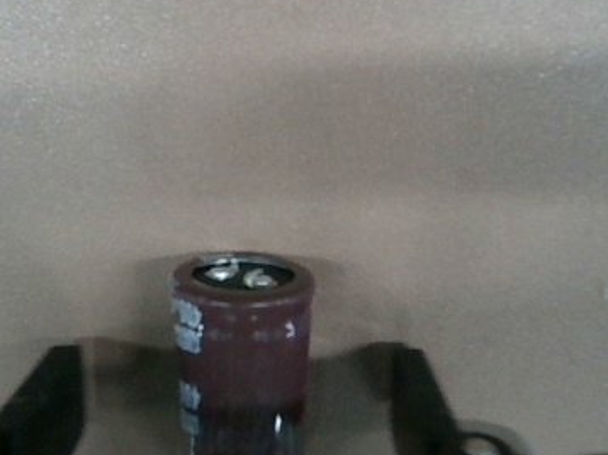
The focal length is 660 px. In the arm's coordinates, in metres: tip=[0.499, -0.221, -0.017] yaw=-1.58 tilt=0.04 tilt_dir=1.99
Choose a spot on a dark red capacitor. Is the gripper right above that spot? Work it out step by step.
Dark red capacitor: at (242, 387)
Where the gripper would land: (235, 395)
Offset right in the picture: about 0.005 m
Offset up in the picture: about 0.021 m
Picture right, in the arm's axes = (cos(yaw), sin(yaw)) = (cos(-1.58), sin(-1.58)) = (-0.009, -1.000)
Picture up, in the arm's axes = (-sin(yaw), cos(yaw)) = (1.000, -0.009)
Move = offset right * picture right + offset up * picture up = 0.005 * (-0.009, -1.000) + 0.021 * (1.000, -0.009) = (0.021, -0.005) m
Goal = tip + move = (0.499, -0.221) + (0.021, -0.005) = (0.520, -0.226) m
Length of the move = sqrt(0.021^2 + (-0.005)^2) = 0.022 m
Lined up (within 0.02 m)? 0.022 >= 0.02, so no
